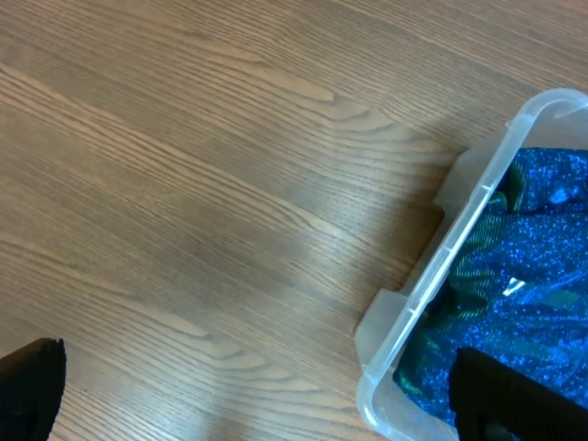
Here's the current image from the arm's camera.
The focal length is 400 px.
Gripper needs to go left or right to reach the blue garment at (540, 300)? right
Checking: how far is the blue garment at (540, 300) from my camera right now? 28.6 cm
